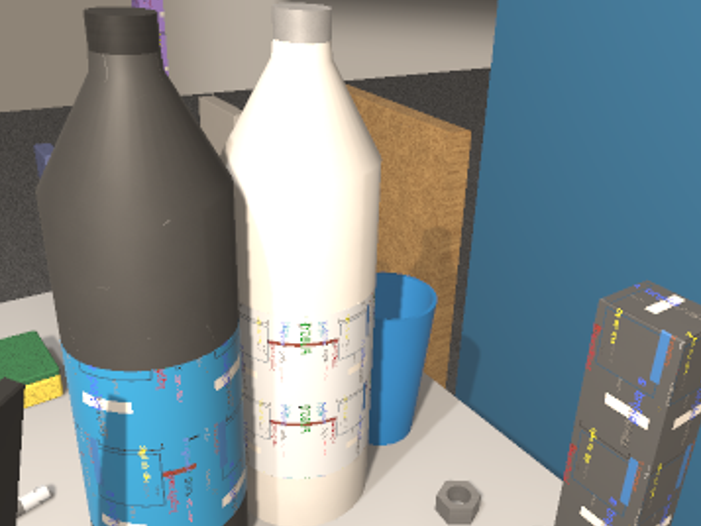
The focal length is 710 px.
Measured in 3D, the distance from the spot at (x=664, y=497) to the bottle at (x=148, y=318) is 0.267 meters.
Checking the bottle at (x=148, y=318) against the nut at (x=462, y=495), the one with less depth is the bottle.
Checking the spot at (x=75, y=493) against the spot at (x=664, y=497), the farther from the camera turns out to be the spot at (x=75, y=493).
